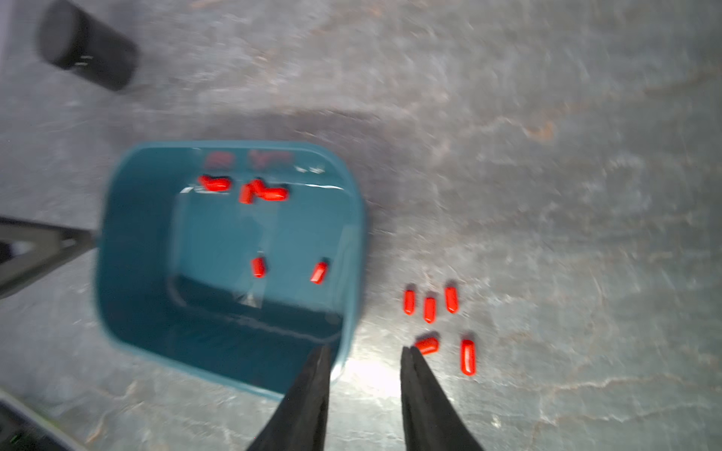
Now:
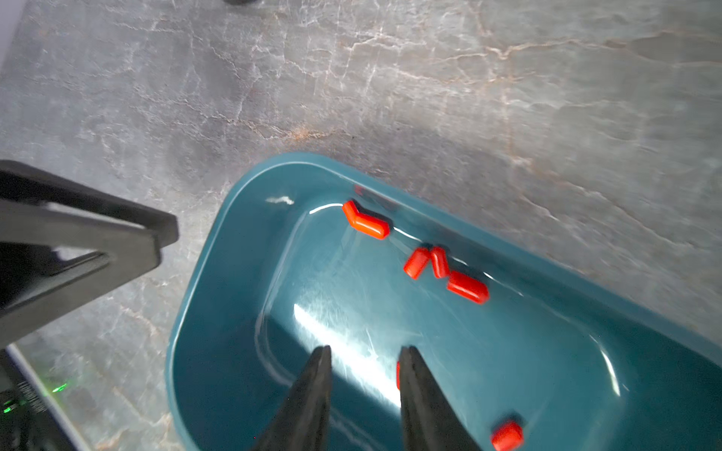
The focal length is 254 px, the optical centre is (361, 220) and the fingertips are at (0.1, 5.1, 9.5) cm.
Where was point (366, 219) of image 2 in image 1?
[214, 182]
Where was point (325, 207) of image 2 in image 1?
[192, 187]
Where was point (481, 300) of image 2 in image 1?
[285, 197]
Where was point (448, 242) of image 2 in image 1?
[257, 172]
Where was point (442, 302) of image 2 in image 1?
[268, 211]
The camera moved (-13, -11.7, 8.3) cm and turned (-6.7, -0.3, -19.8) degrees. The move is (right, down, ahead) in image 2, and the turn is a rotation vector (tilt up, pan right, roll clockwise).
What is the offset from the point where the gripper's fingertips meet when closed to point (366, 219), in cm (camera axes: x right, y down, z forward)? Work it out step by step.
In image 1: (214, 182)
Lens distortion: small
With the camera's turn undone = (214, 182) rotated by (6.7, 0.3, 19.8) degrees = (238, 102)
Parallax in x = 238 - 366 = -128 px
Pixels from centre = 238 - 361 = -123 px
Depth = (focal length * move right - pixels from centre * move ahead) / parallax = (254 * (-13) - (-123) * 8.3) / (-128) = (-3302 - (-1020.9)) / (-128) = -2281.1 / (-128) = 17.8 cm
Right of the camera = (x - centre x) * depth / focal length = (366 - 361) * 17.8 / 254 = 0.4 cm
Down from the camera = (y - centre y) * depth / focal length = (219 - 220) * 17.8 / 254 = -0.1 cm
Offset = (right, down, depth) - fingertips = (0.4, -0.1, 17.8) - (0.1, 5.1, 9.5) = (0.3, -5.2, 8.3) cm
Between the fingers? no
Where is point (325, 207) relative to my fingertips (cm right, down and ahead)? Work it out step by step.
In image 1: (192, 187)
Lens distortion: small
With the camera's turn undone = (192, 187) rotated by (6.7, 0.3, 19.8) degrees = (215, 99)
Parallax in x = 215 - 325 = -110 px
Pixels from centre = 215 - 361 = -146 px
Depth = (focal length * move right - pixels from centre * move ahead) / parallax = (254 * (-13) - (-146) * 8.3) / (-110) = (-3302 - (-1211.8)) / (-110) = -2090.2 / (-110) = 19.0 cm
Right of the camera = (x - centre x) * depth / focal length = (325 - 361) * 19.0 / 254 = -2.7 cm
Down from the camera = (y - centre y) * depth / focal length = (207 - 220) * 19.0 / 254 = -1.0 cm
Offset = (right, down, depth) - fingertips = (-2.7, -1.0, 19.0) - (0.1, 5.1, 9.5) = (-2.8, -6.1, 9.5) cm
Between the fingers? no
